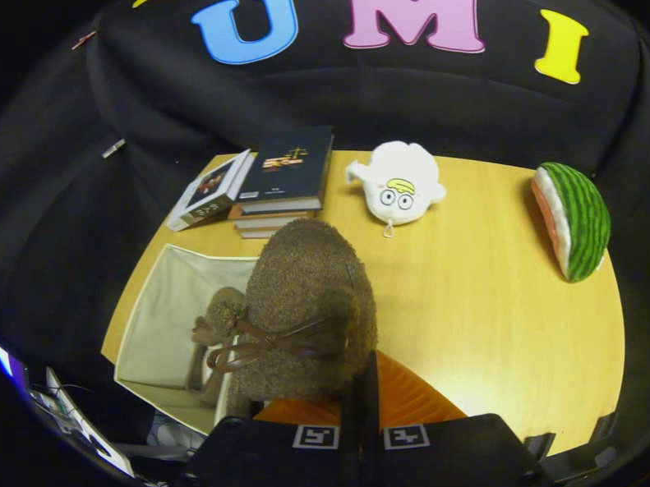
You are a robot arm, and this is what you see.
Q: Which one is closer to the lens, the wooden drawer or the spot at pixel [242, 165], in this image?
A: The camera can't see the wooden drawer from here.
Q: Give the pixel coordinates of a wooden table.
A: [489, 310]
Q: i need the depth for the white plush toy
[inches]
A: 18.4 inches from the camera.
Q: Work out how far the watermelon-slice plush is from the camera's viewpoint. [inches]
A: Maybe 12.3 inches.
